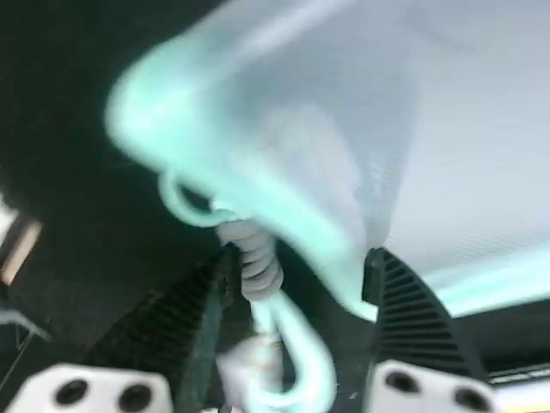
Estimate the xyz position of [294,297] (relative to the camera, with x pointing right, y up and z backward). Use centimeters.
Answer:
(1.0, -3.7, -15.0)

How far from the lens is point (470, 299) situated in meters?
0.138

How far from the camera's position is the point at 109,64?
0.097 metres

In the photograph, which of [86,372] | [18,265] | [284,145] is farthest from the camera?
[18,265]

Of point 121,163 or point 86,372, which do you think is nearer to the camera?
point 86,372

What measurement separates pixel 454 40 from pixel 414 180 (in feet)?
0.124

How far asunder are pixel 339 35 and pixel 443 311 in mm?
69

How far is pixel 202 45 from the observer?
0.304 ft

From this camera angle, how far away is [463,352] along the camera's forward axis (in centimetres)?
8.3

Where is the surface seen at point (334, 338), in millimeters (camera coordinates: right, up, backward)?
(28, -59, -167)

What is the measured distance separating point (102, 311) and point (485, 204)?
0.148 metres

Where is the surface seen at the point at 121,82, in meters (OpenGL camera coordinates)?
(-0.037, 0.030, -0.099)

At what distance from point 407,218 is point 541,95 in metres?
0.046

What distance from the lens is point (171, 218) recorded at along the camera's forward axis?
0.421ft

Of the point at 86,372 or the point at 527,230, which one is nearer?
the point at 86,372

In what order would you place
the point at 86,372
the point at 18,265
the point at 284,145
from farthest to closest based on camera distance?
the point at 18,265, the point at 284,145, the point at 86,372

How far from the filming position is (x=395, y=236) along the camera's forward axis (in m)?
0.124

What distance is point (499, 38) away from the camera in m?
0.086

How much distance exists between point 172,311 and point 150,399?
26 mm

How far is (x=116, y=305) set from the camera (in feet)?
0.525

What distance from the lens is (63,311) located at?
16.8cm

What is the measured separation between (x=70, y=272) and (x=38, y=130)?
62 millimetres
